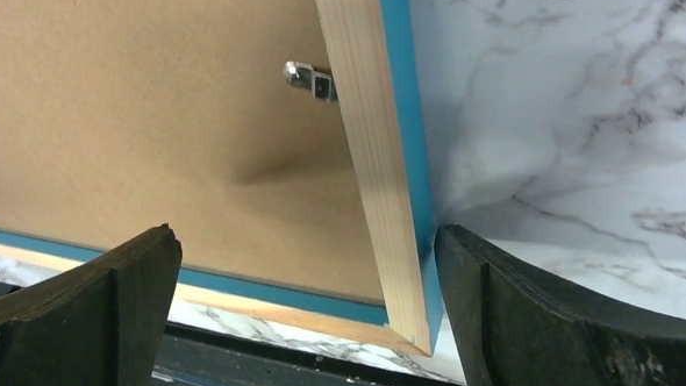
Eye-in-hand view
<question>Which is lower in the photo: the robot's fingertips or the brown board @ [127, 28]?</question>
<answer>the robot's fingertips</answer>
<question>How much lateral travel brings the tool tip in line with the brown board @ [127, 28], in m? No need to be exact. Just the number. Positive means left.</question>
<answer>0.06</answer>
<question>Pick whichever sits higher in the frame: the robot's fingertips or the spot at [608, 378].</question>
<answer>the robot's fingertips</answer>
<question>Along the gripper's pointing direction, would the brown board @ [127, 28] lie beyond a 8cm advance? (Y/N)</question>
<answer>N</answer>
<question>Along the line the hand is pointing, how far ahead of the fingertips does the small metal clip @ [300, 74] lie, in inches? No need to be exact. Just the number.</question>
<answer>1</answer>
